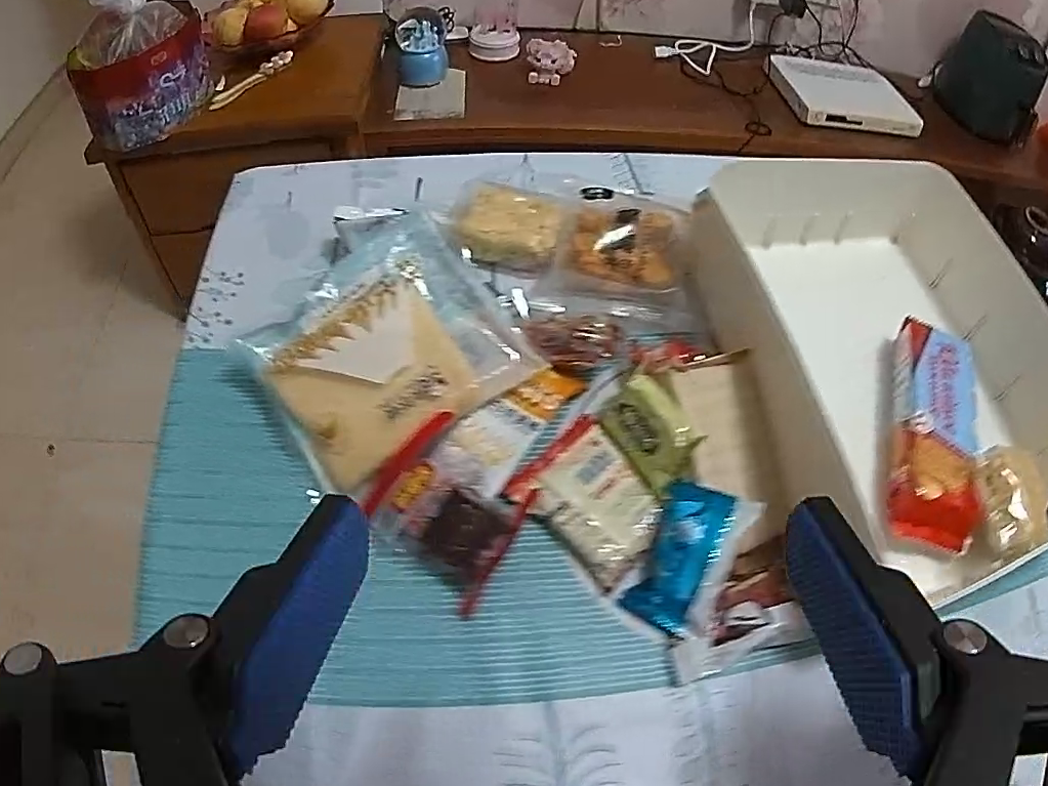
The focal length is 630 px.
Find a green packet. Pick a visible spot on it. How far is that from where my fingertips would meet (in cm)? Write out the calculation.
Where the fingertips would meet: pixel (566, 504), depth ~ 13.1 cm
Green packet: pixel (642, 429), depth ~ 34.7 cm
Forward = object depth - fingertip depth = 34.7 - 13.1 = 21.6 cm
Right of the fingertips ~ 4.2 cm
Down from the fingertips ~ 1.5 cm
Distance = sqrt(forward**2 + right**2 + down**2) = sqrt(21.6**2 + 4.2**2 + 1.5**2) = 22.1 cm
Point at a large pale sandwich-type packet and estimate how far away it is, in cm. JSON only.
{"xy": [378, 364], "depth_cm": 33.7}
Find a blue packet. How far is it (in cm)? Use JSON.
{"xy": [692, 553], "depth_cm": 30.7}
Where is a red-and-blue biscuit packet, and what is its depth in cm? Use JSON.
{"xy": [931, 433], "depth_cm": 34.8}
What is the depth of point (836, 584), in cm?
8.8
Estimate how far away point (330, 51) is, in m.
0.961
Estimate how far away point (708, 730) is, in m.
0.277
